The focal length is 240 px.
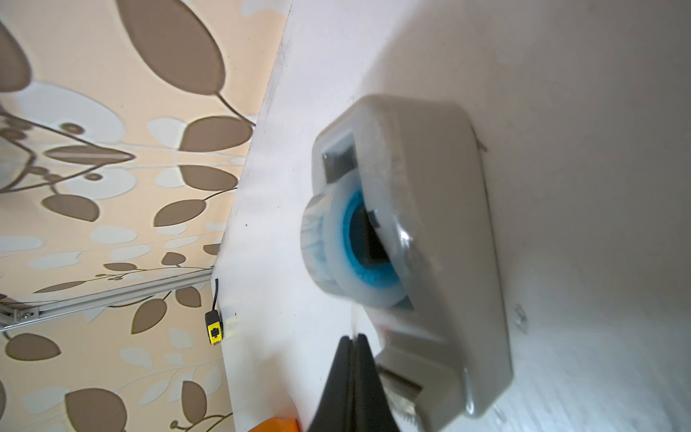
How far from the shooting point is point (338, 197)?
0.276ft

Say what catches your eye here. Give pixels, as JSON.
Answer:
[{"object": "grey tape dispenser", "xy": [430, 224]}]

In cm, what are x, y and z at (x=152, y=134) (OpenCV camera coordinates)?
(-25.4, -9.3, 30.8)

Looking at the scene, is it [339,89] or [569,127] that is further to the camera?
[339,89]

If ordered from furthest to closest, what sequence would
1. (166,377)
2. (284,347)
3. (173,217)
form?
(166,377), (173,217), (284,347)

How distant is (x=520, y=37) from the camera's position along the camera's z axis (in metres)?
0.085

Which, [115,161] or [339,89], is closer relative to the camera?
[339,89]

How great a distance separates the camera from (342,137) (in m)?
0.092

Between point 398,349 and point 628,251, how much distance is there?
0.082m

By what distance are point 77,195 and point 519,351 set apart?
0.537 m

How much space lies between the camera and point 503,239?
96 mm

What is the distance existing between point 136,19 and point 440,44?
264mm

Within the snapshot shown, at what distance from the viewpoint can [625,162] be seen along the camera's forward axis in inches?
2.70

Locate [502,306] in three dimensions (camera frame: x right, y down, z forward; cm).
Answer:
(5.9, 3.5, 9.5)

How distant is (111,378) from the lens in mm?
643

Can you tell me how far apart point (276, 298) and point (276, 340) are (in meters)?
0.057

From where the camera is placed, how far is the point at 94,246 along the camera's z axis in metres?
0.475

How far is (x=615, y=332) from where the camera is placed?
0.074 metres
